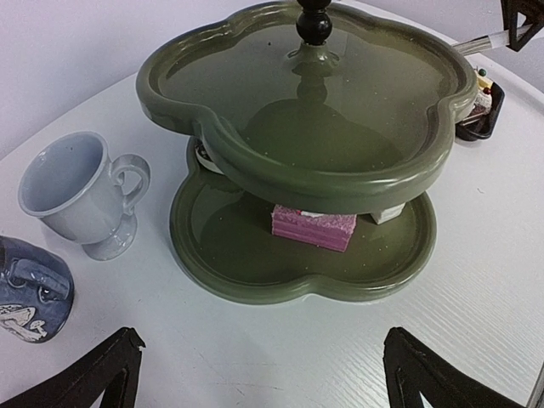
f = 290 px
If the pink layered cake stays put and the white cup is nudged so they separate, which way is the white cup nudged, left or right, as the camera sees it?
left
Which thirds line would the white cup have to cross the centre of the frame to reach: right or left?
right
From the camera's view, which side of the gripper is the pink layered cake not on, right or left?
left
